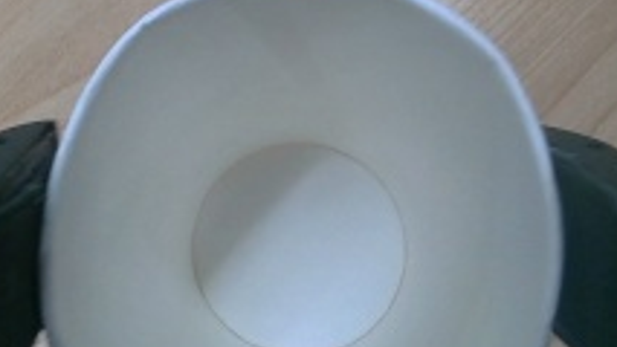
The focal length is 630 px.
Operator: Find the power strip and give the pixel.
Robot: Power strip not found
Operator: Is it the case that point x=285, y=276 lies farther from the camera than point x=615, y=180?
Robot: Yes
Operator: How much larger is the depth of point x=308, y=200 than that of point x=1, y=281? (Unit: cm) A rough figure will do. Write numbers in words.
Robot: Six centimetres
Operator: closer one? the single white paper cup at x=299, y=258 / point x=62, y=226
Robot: Point x=62, y=226
